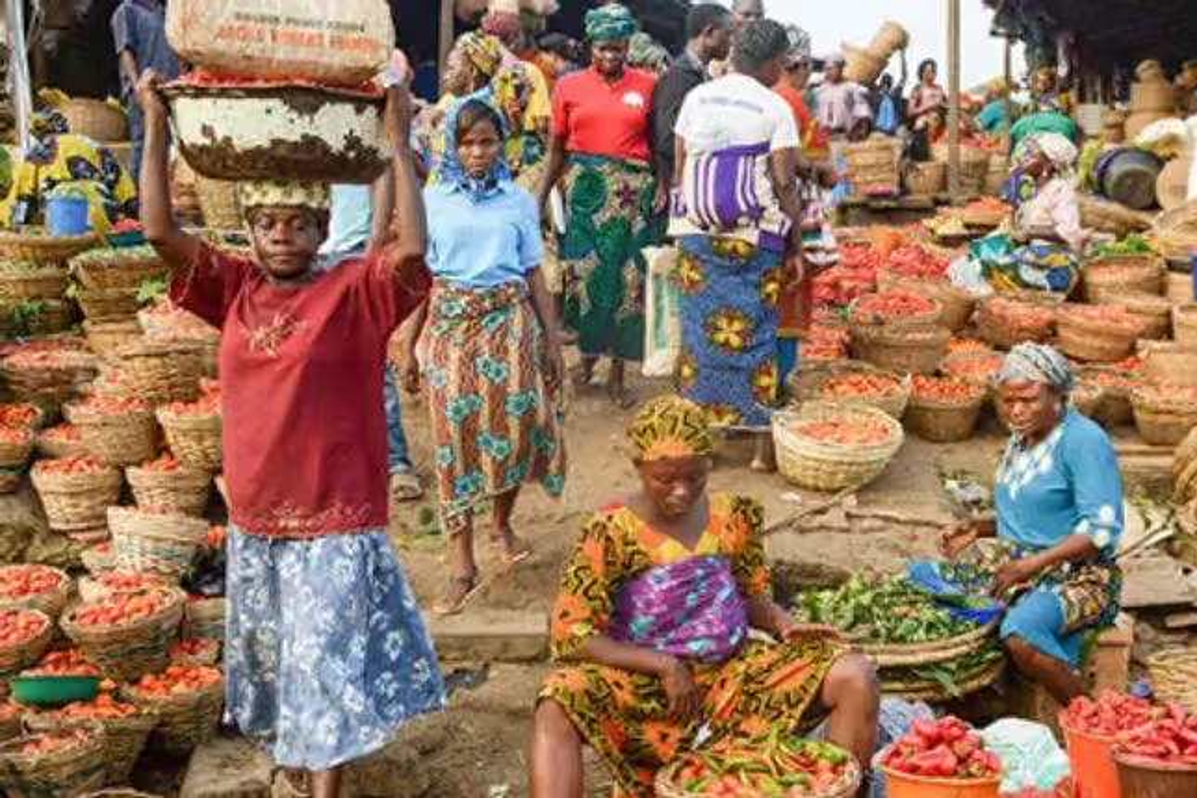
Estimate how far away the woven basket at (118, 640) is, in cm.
508.6
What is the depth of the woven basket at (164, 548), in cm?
622.7
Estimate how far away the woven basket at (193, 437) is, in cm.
676.2
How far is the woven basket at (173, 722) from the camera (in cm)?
498.4
